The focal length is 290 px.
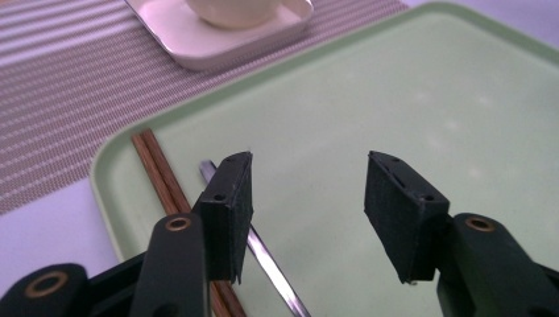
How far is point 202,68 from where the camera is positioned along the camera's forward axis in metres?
0.24

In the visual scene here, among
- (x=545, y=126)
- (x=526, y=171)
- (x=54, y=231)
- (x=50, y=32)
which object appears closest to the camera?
(x=54, y=231)

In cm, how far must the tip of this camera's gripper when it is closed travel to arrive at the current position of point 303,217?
6.0

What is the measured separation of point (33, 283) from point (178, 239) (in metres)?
0.03

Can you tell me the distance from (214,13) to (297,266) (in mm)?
220

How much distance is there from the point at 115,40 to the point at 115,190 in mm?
169

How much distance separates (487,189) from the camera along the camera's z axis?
18.3cm

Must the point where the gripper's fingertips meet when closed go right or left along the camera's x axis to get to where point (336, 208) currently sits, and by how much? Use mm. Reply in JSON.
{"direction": "right", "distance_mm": 24}

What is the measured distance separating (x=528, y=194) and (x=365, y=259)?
12.0 cm

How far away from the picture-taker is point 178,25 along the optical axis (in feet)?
0.92

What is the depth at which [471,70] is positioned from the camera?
25.6cm

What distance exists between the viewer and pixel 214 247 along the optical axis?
0.07m

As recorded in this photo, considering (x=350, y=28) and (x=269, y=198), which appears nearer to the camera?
(x=269, y=198)

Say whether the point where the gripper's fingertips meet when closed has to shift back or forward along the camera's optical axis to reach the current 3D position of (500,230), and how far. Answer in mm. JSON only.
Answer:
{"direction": "back", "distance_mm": 51}

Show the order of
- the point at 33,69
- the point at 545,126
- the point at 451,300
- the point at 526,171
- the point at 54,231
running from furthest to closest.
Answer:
the point at 33,69 > the point at 545,126 > the point at 526,171 > the point at 54,231 > the point at 451,300

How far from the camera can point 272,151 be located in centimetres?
19.4

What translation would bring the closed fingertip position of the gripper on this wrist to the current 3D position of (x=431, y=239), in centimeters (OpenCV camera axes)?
(2.7, 1.2, -4.5)

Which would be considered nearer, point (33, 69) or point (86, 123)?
point (86, 123)

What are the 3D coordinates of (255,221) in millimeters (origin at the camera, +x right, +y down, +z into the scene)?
(-14, 36, 165)

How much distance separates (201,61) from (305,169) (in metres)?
0.13

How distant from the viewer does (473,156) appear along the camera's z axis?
7.81 inches

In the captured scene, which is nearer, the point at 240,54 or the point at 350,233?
the point at 350,233

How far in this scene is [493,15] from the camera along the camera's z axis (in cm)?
32.2

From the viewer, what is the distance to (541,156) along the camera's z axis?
0.20 meters

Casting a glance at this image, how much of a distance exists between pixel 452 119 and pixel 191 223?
8.66 inches

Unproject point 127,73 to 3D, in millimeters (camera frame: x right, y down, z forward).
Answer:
(-128, -71, 238)

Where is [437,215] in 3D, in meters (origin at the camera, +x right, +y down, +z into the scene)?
(0.037, 0.014, 0.068)
